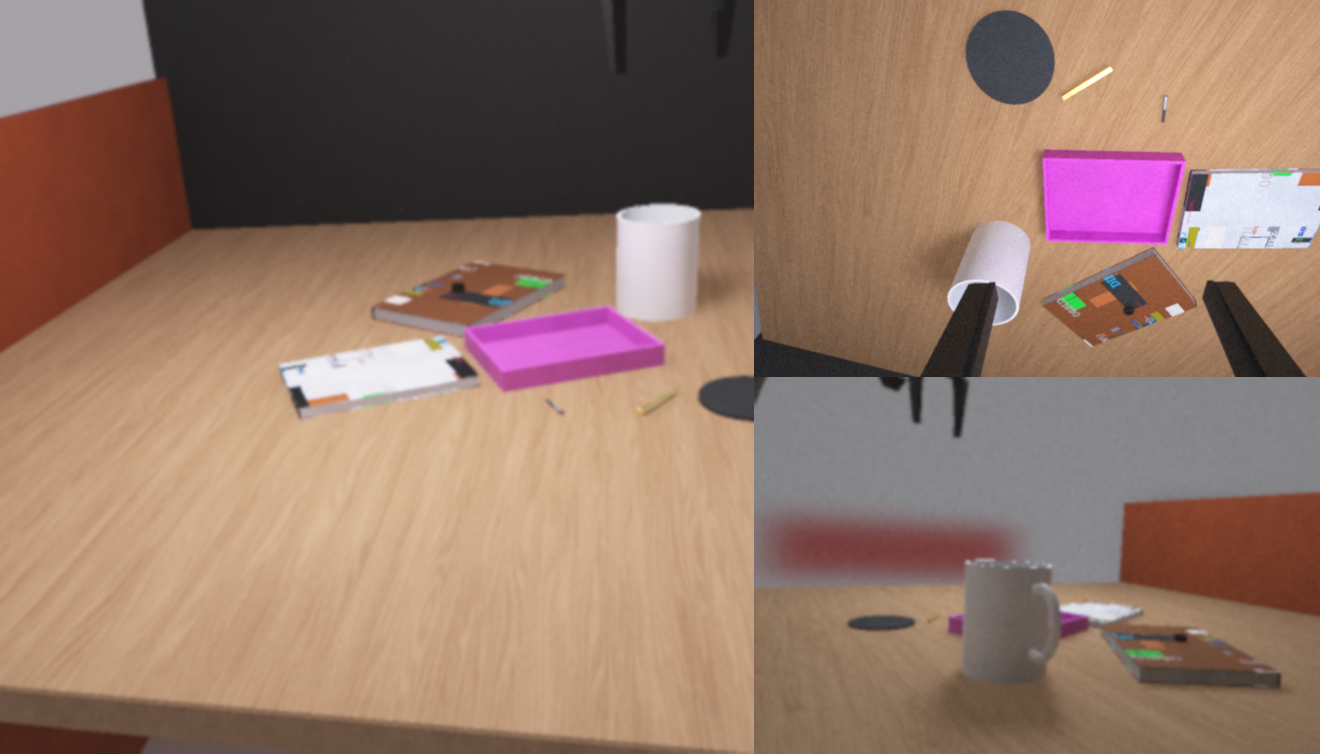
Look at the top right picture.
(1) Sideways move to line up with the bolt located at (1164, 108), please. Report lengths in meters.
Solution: right: 0.094 m
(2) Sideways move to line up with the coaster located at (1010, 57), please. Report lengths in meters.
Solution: left: 0.075 m
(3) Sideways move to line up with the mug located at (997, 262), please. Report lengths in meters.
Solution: left: 0.105 m
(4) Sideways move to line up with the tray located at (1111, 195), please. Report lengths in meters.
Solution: right: 0.043 m
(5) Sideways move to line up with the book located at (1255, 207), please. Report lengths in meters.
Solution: right: 0.234 m
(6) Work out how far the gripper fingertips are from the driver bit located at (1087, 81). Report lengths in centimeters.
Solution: about 29.3 cm
